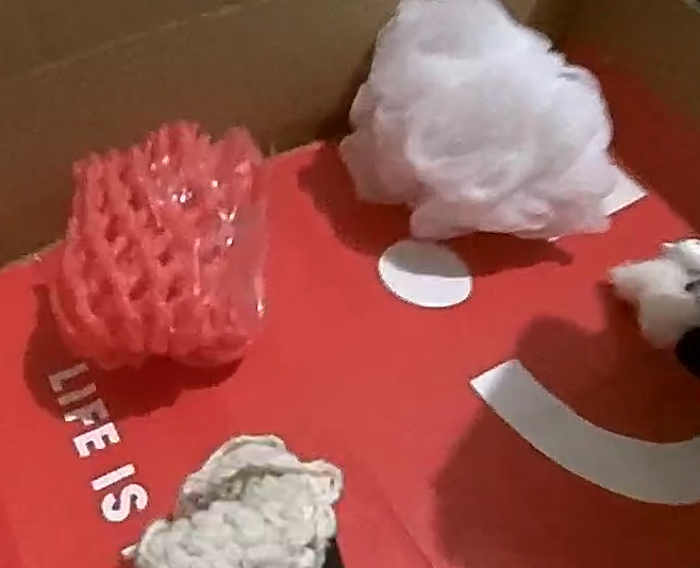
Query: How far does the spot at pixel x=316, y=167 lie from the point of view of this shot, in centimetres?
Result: 25.2 centimetres
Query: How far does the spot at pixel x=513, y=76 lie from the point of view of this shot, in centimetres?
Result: 19.8 centimetres
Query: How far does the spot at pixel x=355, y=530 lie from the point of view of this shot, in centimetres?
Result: 15.8 centimetres
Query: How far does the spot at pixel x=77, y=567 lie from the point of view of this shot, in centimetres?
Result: 14.5 centimetres
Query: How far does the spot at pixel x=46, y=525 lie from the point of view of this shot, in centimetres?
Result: 15.2 centimetres
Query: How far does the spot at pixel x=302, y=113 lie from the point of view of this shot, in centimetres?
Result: 24.8 centimetres
